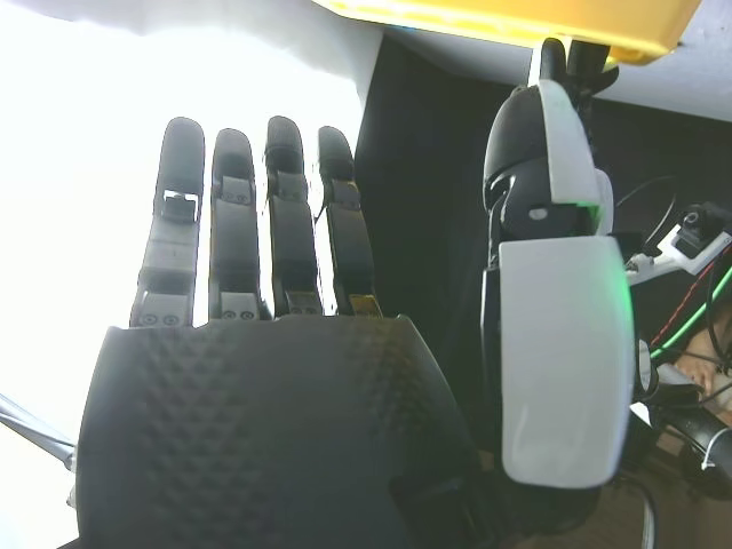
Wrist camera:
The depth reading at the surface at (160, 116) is 428 millimetres.
